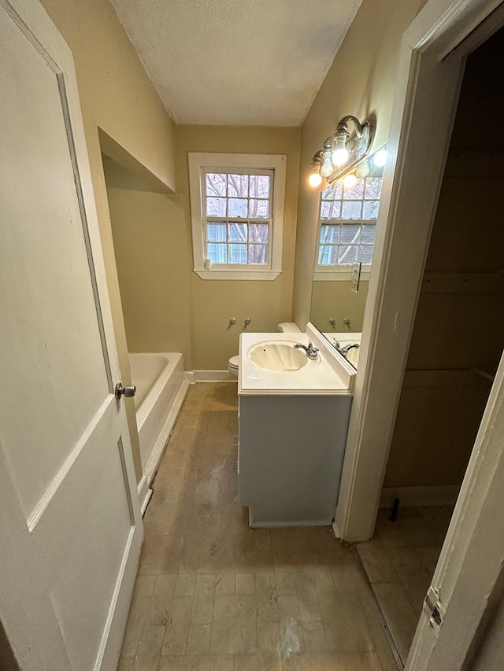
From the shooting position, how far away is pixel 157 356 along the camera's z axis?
9.37ft

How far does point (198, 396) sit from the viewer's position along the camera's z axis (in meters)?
2.79

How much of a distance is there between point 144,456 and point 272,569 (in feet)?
3.35

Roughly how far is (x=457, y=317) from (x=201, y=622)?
1724mm

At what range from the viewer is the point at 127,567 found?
1.09 meters

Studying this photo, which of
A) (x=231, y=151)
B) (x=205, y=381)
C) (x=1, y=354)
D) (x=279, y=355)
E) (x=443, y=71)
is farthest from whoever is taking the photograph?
(x=205, y=381)

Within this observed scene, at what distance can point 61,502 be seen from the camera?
0.65 metres

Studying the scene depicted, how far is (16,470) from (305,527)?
1.45 meters

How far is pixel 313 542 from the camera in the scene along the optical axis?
139 cm

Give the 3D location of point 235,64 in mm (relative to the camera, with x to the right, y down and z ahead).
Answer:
(-97, -1635, 1609)

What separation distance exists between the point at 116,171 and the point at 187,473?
2622 mm

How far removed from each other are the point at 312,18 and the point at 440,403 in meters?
2.02

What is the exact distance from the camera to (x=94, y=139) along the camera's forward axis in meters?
1.05

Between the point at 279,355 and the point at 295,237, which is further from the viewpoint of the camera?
the point at 295,237

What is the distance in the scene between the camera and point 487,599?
415 millimetres

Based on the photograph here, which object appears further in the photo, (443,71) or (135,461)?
(135,461)

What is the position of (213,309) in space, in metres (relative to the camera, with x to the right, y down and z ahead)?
(-0.41, -0.28, 2.85)

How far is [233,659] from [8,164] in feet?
5.43

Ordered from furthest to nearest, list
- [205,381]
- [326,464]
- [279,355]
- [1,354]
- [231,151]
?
1. [205,381]
2. [231,151]
3. [279,355]
4. [326,464]
5. [1,354]

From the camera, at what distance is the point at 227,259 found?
2.77 metres

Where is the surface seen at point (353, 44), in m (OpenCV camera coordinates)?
(0.50, -1.41, 1.29)

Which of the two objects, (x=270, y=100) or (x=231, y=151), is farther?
(x=231, y=151)

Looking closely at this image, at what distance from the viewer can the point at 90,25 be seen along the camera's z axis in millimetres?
1026
